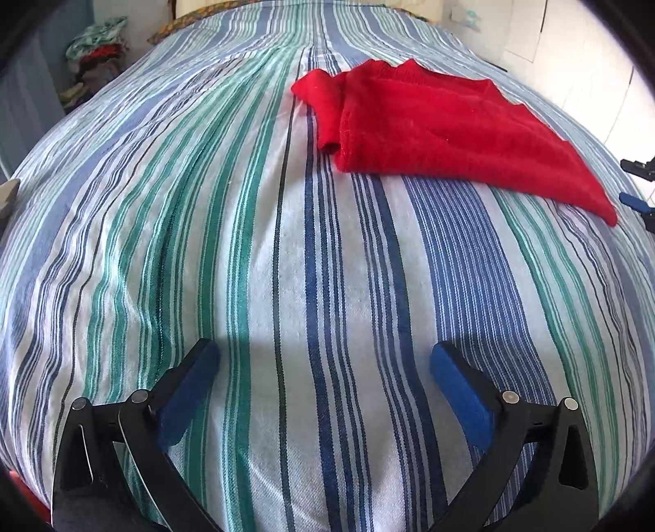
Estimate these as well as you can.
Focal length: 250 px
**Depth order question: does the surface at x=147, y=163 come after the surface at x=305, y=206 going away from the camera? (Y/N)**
Y

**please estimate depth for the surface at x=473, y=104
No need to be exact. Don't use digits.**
Twenty centimetres

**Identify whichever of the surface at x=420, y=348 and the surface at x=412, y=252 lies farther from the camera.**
The surface at x=412, y=252

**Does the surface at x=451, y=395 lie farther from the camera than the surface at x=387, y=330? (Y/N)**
N

